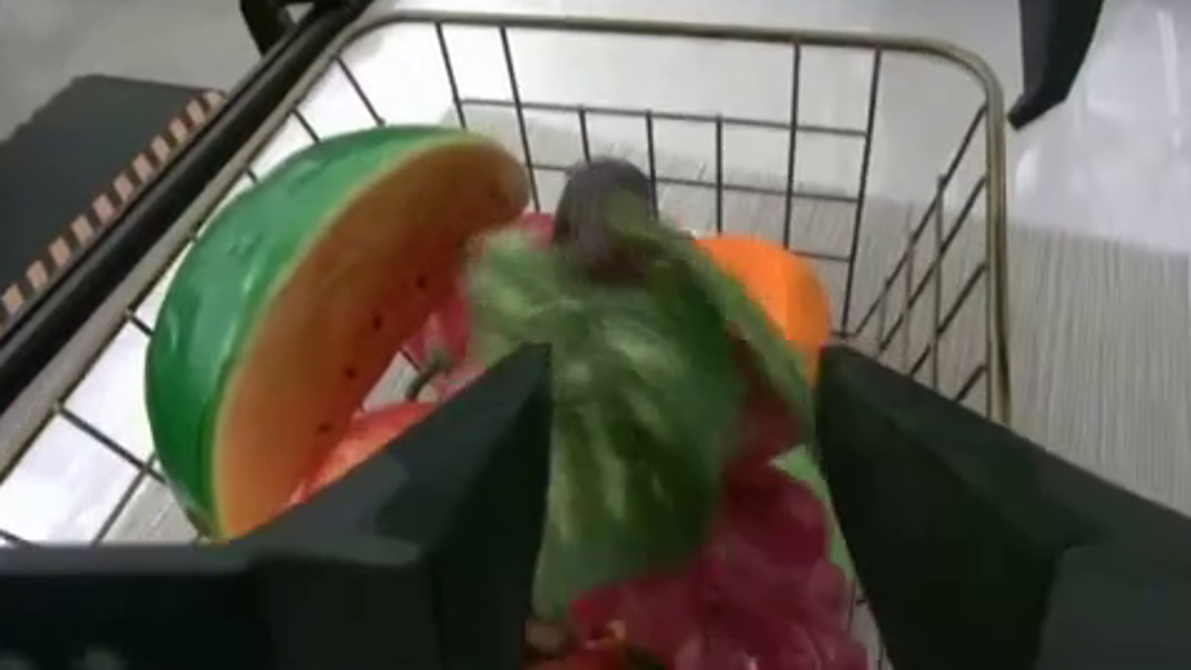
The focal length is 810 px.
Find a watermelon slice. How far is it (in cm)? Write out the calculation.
Pixel: (319, 331)
Edges: (165, 471), (435, 126)
Size in pixels = √((435 − 165)² + (471 − 126)²) = 438 px
True size ≈ 11.4 cm
Distance = focal length × true size / size in pixels = 810 × 11.4 / 438 = 21.1 cm
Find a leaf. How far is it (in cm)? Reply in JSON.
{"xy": [634, 393], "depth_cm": 12.4}
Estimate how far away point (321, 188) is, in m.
0.212
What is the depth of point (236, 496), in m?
0.201
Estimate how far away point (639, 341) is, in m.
0.126
